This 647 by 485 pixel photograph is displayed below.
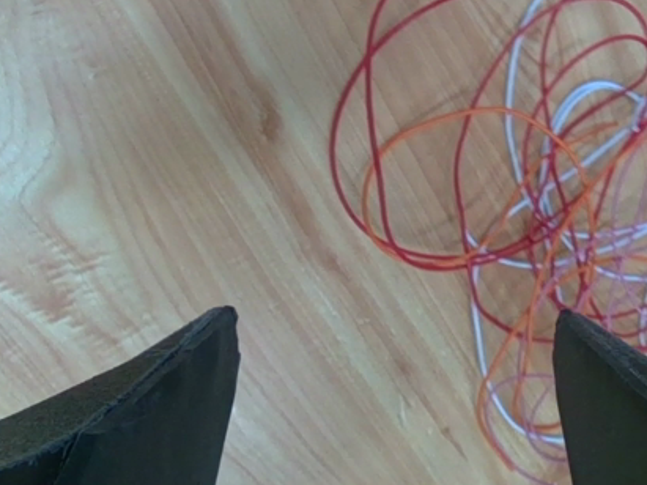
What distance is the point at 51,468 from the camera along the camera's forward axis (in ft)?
0.242

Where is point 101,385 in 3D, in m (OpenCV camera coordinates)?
(-0.032, 0.021, 0.103)

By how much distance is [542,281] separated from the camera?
0.285 meters

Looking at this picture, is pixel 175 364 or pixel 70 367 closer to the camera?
pixel 175 364

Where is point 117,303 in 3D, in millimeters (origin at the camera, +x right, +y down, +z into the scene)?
(-70, 21, 242)

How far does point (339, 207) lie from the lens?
25.8cm

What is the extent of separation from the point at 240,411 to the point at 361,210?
0.089 m

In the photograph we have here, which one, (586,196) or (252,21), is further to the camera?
(586,196)

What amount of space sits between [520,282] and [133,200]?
0.159 m

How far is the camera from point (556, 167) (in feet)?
0.897

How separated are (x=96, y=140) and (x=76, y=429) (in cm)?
16.2

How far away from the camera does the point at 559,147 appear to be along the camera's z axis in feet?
0.908

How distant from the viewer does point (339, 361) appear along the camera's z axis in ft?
0.882

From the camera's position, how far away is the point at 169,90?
9.24 inches

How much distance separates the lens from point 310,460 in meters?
0.272

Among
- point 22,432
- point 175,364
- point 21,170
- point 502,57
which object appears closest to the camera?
point 22,432

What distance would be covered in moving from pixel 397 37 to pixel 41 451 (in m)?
0.210

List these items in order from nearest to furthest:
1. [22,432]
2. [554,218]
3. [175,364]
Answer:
[22,432] → [175,364] → [554,218]

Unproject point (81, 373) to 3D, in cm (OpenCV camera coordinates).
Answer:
(-8.2, 4.5, 24.2)

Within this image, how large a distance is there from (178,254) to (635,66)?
0.682ft

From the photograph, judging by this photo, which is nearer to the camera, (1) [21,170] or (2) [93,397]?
(2) [93,397]

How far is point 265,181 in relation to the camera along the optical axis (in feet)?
0.817

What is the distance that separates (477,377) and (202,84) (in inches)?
6.43
